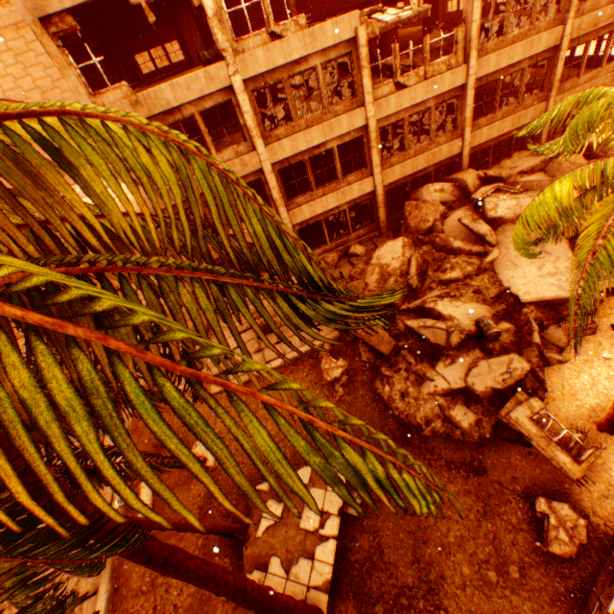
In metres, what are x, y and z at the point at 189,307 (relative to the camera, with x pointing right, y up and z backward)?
(-0.85, 0.00, -2.22)

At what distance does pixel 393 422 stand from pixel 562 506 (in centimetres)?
465

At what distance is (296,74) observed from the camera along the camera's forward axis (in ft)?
38.4

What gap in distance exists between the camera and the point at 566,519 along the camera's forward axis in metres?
7.25

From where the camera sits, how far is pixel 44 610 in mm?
3854

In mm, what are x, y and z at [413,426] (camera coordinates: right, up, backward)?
(3631, -4055, -10422)

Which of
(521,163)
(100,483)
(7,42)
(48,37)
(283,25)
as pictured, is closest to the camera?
(100,483)

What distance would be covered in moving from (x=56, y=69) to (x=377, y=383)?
56.9m

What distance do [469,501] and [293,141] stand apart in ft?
46.0

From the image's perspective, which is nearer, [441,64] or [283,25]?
[283,25]

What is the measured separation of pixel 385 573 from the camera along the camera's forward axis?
7887 millimetres

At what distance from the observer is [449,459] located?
30.8ft

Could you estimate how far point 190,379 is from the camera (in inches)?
44.6

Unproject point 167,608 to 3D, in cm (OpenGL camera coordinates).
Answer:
(-393, -849, -864)

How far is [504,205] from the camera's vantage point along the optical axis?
1359cm

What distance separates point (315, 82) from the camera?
14.8 meters

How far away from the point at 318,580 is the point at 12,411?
9.60 meters

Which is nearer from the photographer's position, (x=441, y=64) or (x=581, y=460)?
(x=581, y=460)

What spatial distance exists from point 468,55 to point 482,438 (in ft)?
50.4

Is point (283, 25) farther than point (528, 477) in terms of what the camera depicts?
Yes

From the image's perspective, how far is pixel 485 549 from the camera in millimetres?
7625

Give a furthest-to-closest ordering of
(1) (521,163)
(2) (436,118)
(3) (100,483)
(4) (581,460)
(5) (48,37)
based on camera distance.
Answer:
(2) (436,118), (1) (521,163), (5) (48,37), (4) (581,460), (3) (100,483)

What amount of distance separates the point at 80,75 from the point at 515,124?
1920cm
